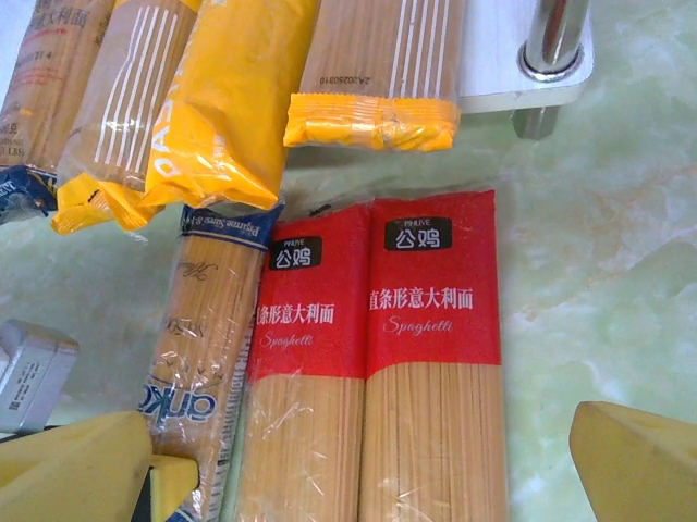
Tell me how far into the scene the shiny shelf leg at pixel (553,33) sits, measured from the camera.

That's 19.1 centimeters.

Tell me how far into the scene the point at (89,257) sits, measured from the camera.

That's 35.9 centimeters.

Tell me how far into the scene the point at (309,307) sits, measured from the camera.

That's 25.3 centimeters.

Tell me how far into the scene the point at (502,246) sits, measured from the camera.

That's 26.5 centimeters.

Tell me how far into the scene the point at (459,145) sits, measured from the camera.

That's 29.1 centimeters.

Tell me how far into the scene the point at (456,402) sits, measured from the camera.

That's 22.3 centimeters.

